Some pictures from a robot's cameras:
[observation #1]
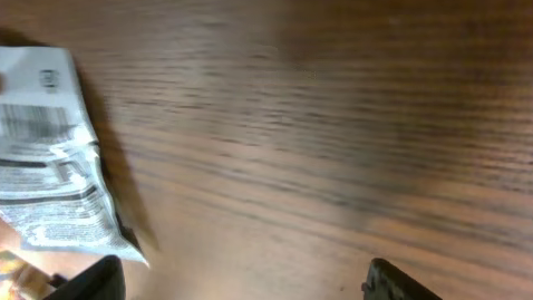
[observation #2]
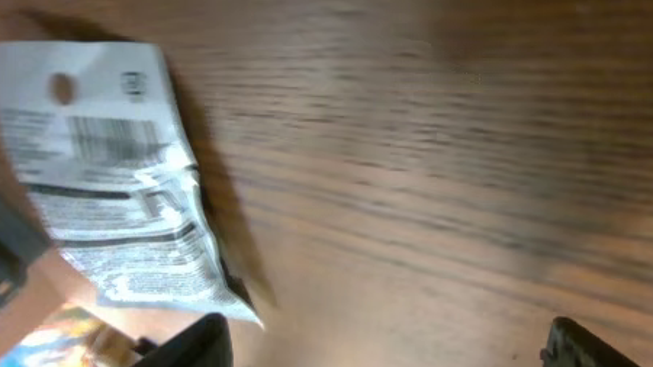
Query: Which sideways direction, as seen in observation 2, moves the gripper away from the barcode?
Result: right
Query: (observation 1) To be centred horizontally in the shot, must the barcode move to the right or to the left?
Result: right
